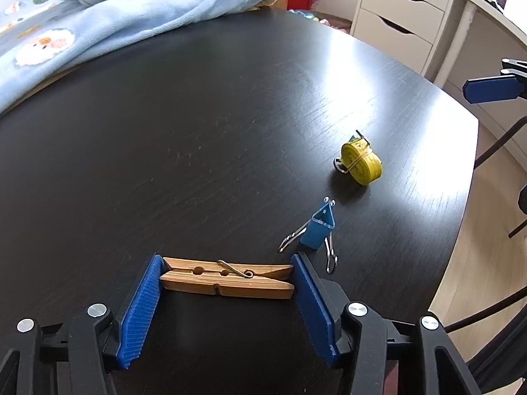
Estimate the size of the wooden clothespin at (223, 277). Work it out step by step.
Real size ≈ 5.6 cm
Opposite edges: (163, 274), (289, 282)
Size in pixels = √((289 - 163)² + (282 - 274)²) = 126 px
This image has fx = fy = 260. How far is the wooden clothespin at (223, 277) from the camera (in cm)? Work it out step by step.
Distance from the camera = focal length · real size / size in pixels = 260 · 5.6 / 126 = 11.6 cm
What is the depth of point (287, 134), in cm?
17.9
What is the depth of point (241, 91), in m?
0.21
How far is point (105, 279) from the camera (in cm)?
12.0
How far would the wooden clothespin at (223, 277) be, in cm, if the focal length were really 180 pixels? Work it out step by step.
Distance from the camera = focal length · real size / size in pixels = 180 · 5.6 / 126 = 8.0 cm
